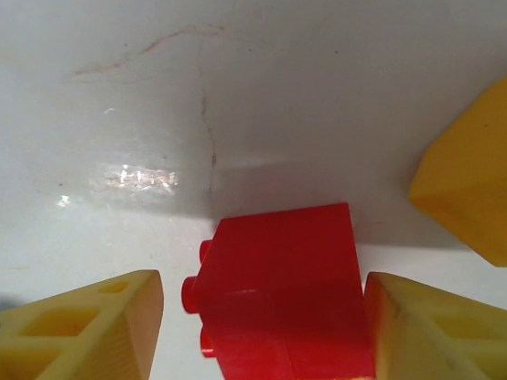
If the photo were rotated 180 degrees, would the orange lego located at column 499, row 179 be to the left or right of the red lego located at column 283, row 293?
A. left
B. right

A

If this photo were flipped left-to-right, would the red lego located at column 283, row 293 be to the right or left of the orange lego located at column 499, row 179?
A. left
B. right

B

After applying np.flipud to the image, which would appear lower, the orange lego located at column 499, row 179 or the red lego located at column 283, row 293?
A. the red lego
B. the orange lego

B

